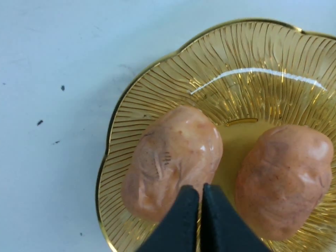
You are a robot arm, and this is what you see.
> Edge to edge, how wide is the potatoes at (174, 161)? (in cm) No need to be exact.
~6 cm
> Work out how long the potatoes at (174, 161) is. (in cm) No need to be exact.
~8 cm
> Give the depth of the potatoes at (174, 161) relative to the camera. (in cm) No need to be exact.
~20 cm
